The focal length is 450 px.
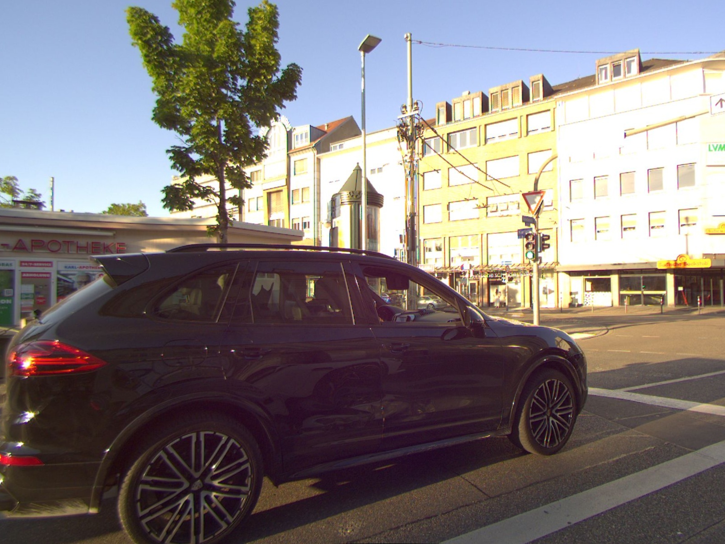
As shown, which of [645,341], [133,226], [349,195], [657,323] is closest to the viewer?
[645,341]

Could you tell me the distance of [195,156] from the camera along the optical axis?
9.11 meters

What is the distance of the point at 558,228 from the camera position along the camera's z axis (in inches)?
1379

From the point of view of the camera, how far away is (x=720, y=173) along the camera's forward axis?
95.1 ft

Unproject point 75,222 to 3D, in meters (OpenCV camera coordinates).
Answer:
(-9.93, -1.66, 16.16)

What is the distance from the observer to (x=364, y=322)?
3.48 meters

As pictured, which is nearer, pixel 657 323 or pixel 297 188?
pixel 657 323

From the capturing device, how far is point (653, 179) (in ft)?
116

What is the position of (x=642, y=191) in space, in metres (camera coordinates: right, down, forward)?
(20.47, -5.62, 31.43)

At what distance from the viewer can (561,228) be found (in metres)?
34.9

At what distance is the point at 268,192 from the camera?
56.7 metres

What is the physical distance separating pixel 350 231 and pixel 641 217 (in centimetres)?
2723

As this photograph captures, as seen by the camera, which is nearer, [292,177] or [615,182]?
[615,182]

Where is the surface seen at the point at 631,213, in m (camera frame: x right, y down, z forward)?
(20.00, -4.19, 32.01)

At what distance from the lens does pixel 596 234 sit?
3343 centimetres

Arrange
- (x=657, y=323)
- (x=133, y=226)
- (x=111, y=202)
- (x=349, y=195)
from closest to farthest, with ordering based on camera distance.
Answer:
(x=349, y=195) → (x=657, y=323) → (x=133, y=226) → (x=111, y=202)

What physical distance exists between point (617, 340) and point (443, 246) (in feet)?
99.5

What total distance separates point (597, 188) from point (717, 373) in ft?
120

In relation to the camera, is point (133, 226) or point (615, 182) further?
point (615, 182)

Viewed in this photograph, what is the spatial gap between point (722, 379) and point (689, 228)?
1157 inches

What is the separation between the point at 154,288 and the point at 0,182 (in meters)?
42.5

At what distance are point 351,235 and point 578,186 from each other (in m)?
31.6

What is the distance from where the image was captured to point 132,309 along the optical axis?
2.51m
